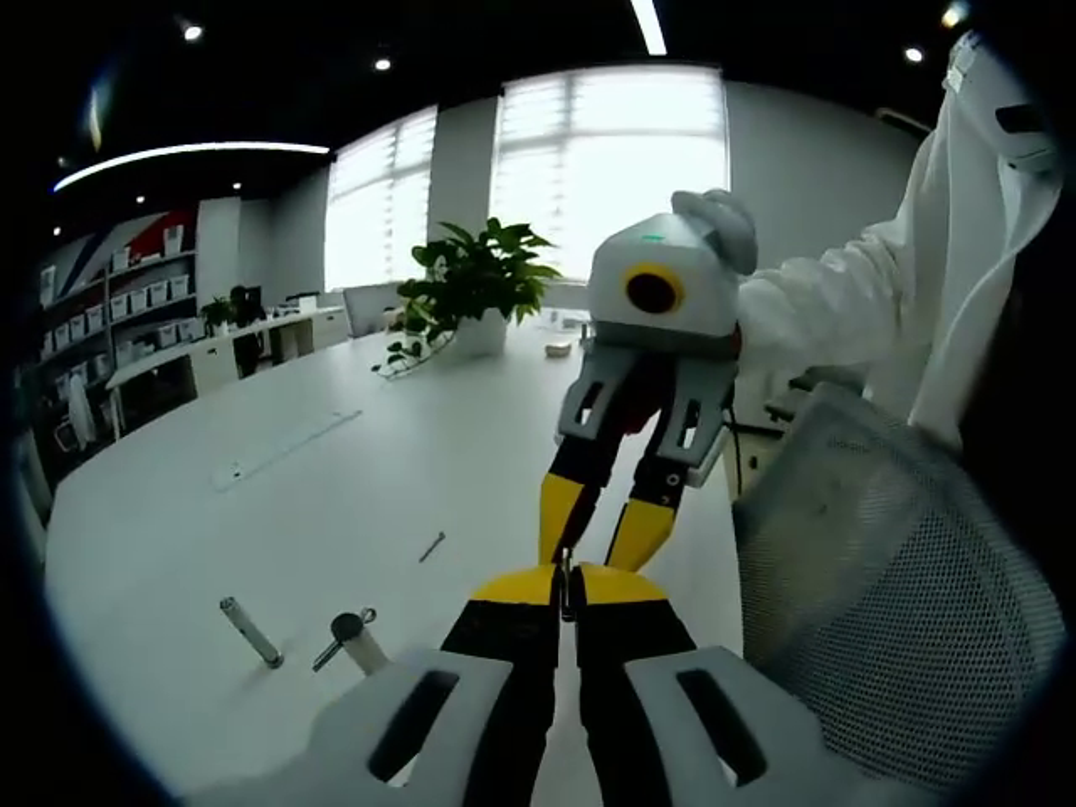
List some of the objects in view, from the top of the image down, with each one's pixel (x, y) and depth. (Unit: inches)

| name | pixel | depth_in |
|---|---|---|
| green potted plant | [468, 295] | 32.2 |
| white desk | [308, 328] | 100.9 |
| metal cylinder with handle | [350, 631] | 5.1 |
| silver metal cylinder | [363, 649] | 5.2 |

